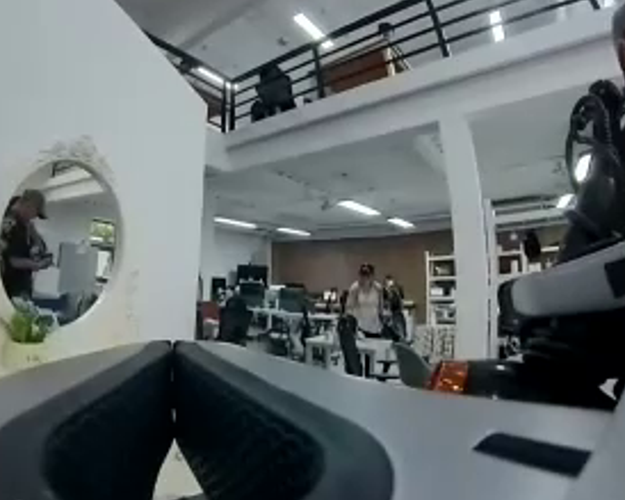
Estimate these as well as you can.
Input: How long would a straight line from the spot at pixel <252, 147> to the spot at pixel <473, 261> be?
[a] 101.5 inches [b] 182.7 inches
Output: a
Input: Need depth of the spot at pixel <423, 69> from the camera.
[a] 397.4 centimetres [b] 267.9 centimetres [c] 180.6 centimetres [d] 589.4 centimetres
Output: b
